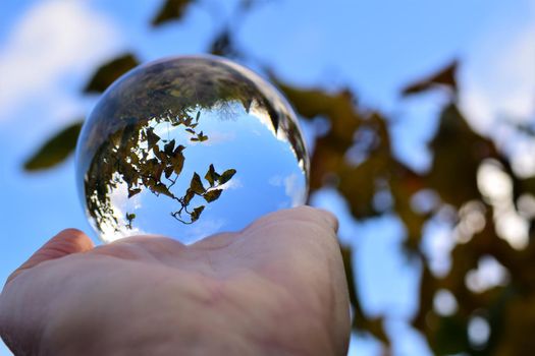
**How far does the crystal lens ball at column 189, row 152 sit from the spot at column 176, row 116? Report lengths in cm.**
approximately 1.7 centimeters

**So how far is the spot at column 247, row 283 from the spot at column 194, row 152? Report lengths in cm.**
approximately 6.5 centimeters

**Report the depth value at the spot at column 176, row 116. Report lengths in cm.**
approximately 40.6 centimeters

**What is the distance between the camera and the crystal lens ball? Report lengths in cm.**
approximately 39.8 centimeters

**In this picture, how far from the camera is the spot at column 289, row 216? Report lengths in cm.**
approximately 39.7 centimeters

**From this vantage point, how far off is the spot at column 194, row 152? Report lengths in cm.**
approximately 39.8 centimeters

